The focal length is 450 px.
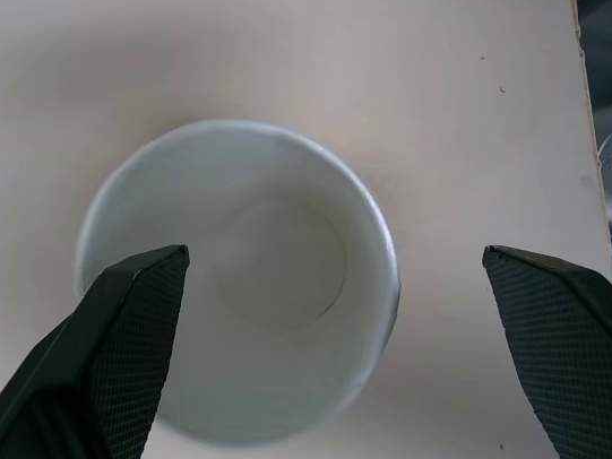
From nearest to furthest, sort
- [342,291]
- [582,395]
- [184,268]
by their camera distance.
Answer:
[582,395] → [184,268] → [342,291]

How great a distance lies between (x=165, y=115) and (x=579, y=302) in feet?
0.576

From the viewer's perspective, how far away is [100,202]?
0.339 ft

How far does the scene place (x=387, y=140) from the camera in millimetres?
194

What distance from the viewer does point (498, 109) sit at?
0.193 metres

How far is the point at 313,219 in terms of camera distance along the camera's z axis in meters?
0.188

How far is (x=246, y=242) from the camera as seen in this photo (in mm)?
188

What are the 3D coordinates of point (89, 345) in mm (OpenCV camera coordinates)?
(-30, 16, 60)

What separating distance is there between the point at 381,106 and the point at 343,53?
2.9 cm

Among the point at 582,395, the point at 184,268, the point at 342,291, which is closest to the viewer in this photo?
the point at 582,395

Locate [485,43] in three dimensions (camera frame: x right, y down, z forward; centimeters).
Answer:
(7.7, -8.0, 19.3)

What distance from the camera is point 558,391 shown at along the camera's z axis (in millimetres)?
77

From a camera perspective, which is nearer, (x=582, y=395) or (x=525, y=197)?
(x=582, y=395)

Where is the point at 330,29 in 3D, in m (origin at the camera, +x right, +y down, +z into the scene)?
(0.011, -0.088, 0.194)

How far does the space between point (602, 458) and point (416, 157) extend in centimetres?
14.2

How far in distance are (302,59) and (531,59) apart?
98mm

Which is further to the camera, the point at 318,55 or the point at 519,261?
the point at 318,55

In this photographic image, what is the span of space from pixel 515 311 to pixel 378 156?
0.372 feet

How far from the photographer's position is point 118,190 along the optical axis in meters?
0.102

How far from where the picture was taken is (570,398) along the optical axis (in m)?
0.074

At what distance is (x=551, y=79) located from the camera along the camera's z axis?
193 millimetres

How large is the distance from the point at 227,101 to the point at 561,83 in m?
0.144

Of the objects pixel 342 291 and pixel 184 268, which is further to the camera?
pixel 342 291
